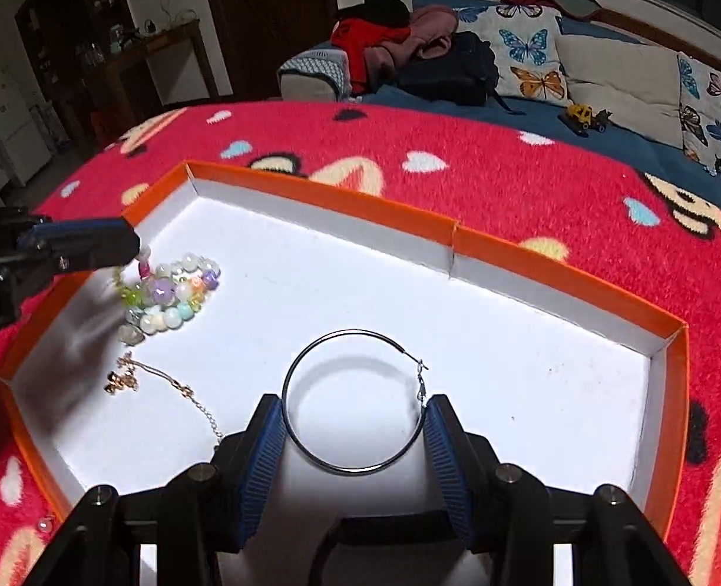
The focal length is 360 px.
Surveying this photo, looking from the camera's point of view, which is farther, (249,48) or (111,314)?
(249,48)

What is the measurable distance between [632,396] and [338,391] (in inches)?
5.04

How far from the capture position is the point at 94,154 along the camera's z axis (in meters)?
1.972

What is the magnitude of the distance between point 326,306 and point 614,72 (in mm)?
1577

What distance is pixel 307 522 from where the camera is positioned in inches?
4.19

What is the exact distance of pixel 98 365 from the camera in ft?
0.502

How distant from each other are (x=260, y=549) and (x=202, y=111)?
464 millimetres

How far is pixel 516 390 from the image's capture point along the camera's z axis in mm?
130

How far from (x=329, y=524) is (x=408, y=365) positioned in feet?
0.226

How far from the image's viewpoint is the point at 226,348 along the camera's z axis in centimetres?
15.4

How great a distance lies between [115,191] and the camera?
284 millimetres

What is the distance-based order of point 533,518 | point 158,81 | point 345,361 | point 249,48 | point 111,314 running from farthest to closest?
point 158,81
point 249,48
point 111,314
point 345,361
point 533,518

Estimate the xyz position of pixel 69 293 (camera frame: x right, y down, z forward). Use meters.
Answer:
(-0.172, -0.003, 0.163)

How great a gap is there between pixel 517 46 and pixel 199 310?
1.517m

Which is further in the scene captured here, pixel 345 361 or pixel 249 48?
pixel 249 48

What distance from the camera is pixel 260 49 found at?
6.160 feet

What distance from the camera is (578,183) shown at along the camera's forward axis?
0.706 feet

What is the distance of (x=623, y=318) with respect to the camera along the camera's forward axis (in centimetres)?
12.6

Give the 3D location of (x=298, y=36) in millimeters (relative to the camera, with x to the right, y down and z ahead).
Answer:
(-367, -1545, 1750)

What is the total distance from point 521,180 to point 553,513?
0.212 m

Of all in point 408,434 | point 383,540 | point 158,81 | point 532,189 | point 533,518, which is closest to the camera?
point 533,518

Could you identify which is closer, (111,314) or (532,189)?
(111,314)

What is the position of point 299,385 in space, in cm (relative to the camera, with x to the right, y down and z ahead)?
(-2.5, 3.7, 14.0)
